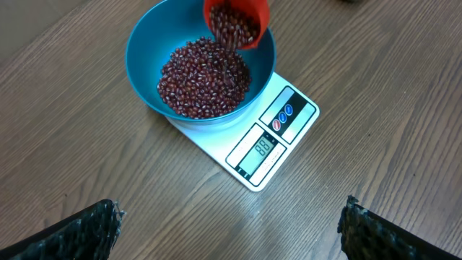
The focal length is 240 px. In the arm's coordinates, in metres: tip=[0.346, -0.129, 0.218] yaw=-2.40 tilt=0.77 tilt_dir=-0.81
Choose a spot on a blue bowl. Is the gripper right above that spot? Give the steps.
Blue bowl: at (170, 25)
Spot straight below the gripper: (234, 209)
Offset right in the picture: about -0.083 m
Offset up in the picture: about 0.225 m
Picture right, in the arm's axes = (cos(yaw), sin(yaw)) = (cos(-2.40), sin(-2.40)) = (-0.737, -0.675)
Picture up, in the arm's axes = (-sin(yaw), cos(yaw)) = (0.675, -0.737)
Move = offset right * picture right + offset up * picture up = -0.083 * (-0.737, -0.675) + 0.225 * (0.675, -0.737) = (0.213, -0.110) m
New position = tip + move = (0.346, -0.129) + (0.213, -0.110) = (0.559, -0.239) m
Distance to move = sqrt(0.213^2 + (-0.110)^2) = 0.240 m
Lined up (within 0.02 m)? 0.240 >= 0.02, so no
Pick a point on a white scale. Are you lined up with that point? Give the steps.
White scale: at (250, 139)
Spot straight below the gripper: (234, 209)
Offset right in the picture: about 0.021 m
Offset up in the picture: about 0.088 m
Picture right, in the arm's axes = (cos(yaw), sin(yaw)) = (cos(-2.40), sin(-2.40)) = (-0.737, -0.675)
Picture up, in the arm's axes = (-sin(yaw), cos(yaw)) = (0.675, -0.737)
Move = offset right * picture right + offset up * picture up = 0.021 * (-0.737, -0.675) + 0.088 * (0.675, -0.737) = (0.044, -0.079) m
New position = tip + move = (0.346, -0.129) + (0.044, -0.079) = (0.390, -0.208) m
Distance to move = sqrt(0.044^2 + (-0.079)^2) = 0.090 m
Lined up (within 0.02 m)? 0.090 >= 0.02, so no
